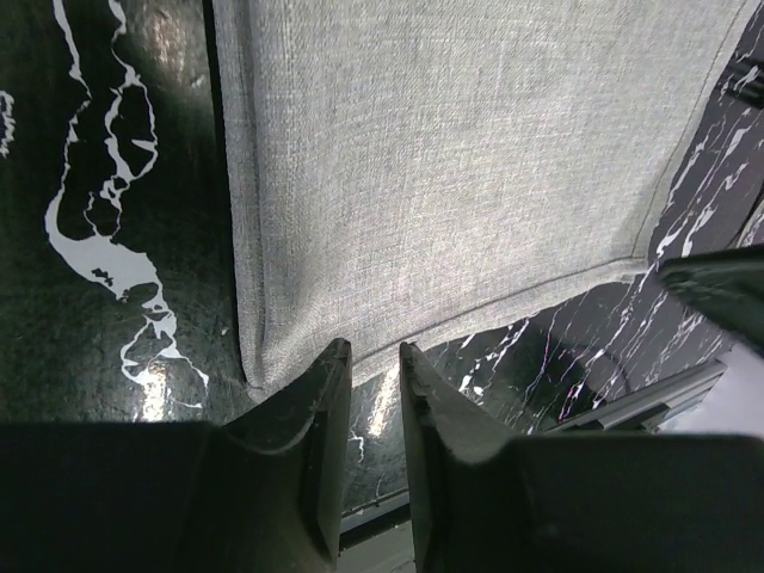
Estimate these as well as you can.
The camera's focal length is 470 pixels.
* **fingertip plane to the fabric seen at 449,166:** 2.6 inches
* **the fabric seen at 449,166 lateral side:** right
